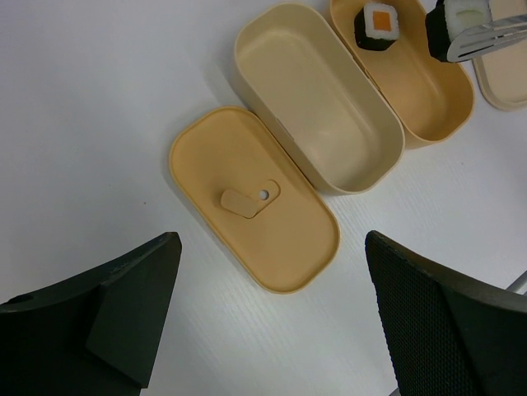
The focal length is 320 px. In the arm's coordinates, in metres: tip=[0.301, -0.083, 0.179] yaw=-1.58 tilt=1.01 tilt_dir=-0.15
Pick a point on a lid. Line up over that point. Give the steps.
Lid: pixel (229, 165)
Spot straight below the gripper: (234, 239)
Error right in the picture ≈ -0.006 m
Error up in the picture ≈ 0.069 m
Picture right, in the arm's axes = (cos(yaw), sin(yaw)) = (cos(-1.58), sin(-1.58)) = (-0.009, -1.000)
Picture up, in the arm's axes = (-sin(yaw), cos(yaw)) = (1.000, -0.009)
Move = error right × picture right + error up × picture up = -0.006 × (-0.009, -1.000) + 0.069 × (1.000, -0.009) = (0.069, 0.005) m
Target = tip + move = (0.301, -0.083) + (0.069, 0.005) = (0.370, -0.078) m
Distance to move = √(0.069² + 0.005²) = 0.069 m
Lined up before moving (within 0.02 m)? 0.069 ≥ 0.02, so no
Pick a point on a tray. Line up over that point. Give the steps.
Tray: pixel (300, 80)
Spot straight below the gripper: (234, 239)
Error right in the picture ≈ 0.067 m
Error up in the picture ≈ 0.163 m
Picture right, in the arm's axes = (cos(yaw), sin(yaw)) = (cos(-1.58), sin(-1.58)) = (-0.009, -1.000)
Picture up, in the arm's axes = (-sin(yaw), cos(yaw)) = (1.000, -0.009)
Move = error right × picture right + error up × picture up = 0.067 × (-0.009, -1.000) + 0.163 × (1.000, -0.009) = (0.162, -0.068) m
Target = tip + move = (0.301, -0.083) + (0.162, -0.068) = (0.463, -0.151) m
Distance to move = √(0.162² + (-0.068)²) = 0.176 m
Lined up before moving (within 0.02 m)? 0.176 ≥ 0.02, so no
